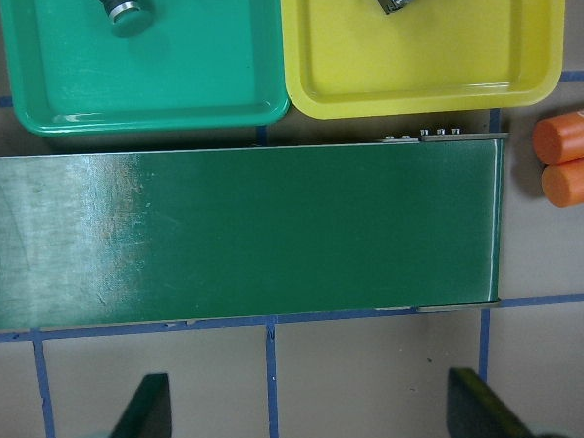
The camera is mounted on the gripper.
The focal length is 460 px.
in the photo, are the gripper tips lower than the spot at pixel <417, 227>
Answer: yes
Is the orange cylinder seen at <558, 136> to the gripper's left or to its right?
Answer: right
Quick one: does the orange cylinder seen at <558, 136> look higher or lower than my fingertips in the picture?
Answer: higher
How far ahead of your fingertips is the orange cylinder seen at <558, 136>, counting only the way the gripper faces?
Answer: roughly 29.0 cm
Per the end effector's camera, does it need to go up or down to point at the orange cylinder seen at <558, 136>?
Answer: up
